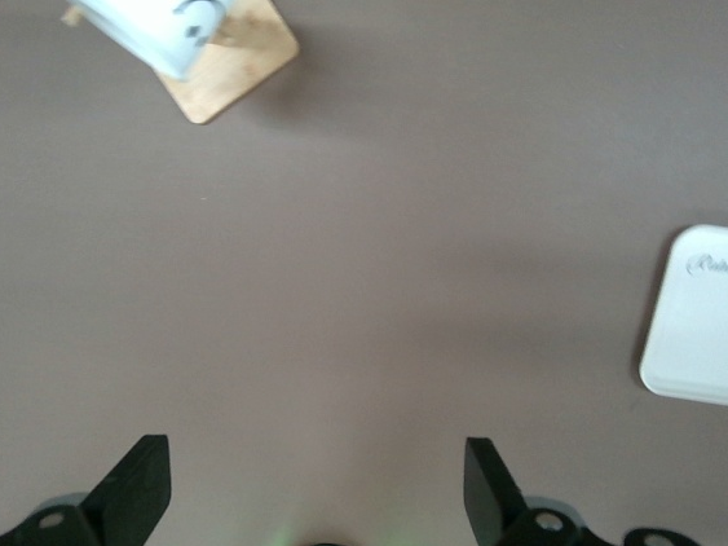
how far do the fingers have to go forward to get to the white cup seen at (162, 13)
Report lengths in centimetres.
The white cup seen at (162, 13): 18.7 cm.
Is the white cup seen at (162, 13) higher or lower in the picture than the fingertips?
The white cup seen at (162, 13) is higher in the picture.
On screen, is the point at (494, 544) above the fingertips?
No.
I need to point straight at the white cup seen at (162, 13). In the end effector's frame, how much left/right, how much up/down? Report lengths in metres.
You'd move 0.115 m to the left and 0.221 m up.
